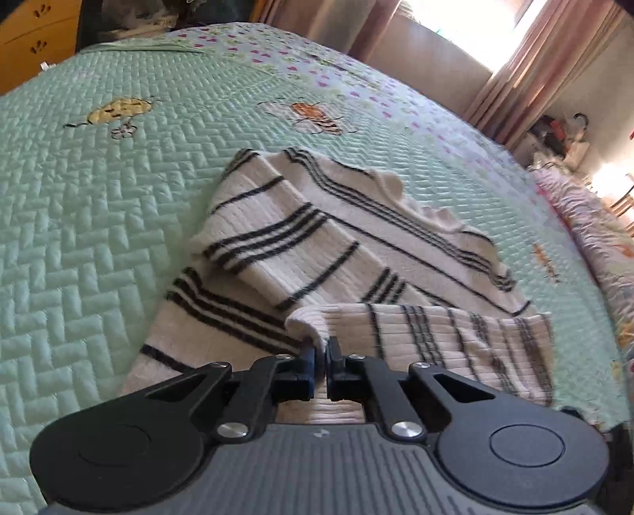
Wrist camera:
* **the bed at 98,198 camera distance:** 0.20 m
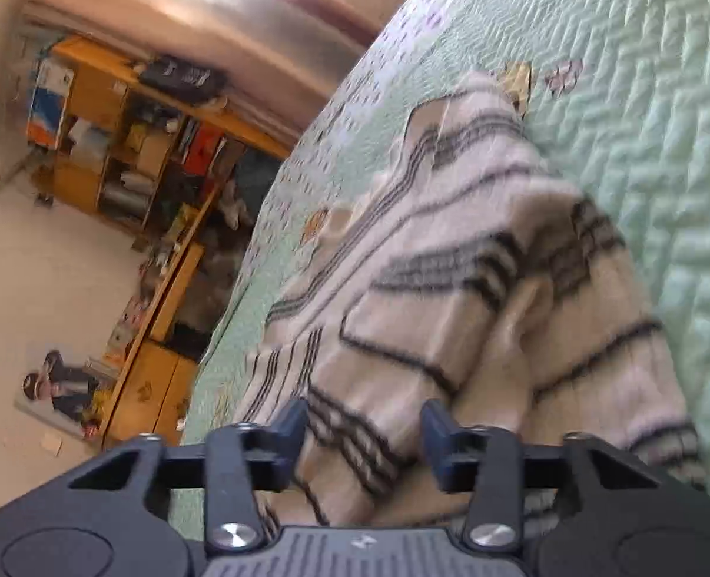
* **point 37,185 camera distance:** 2.14 m
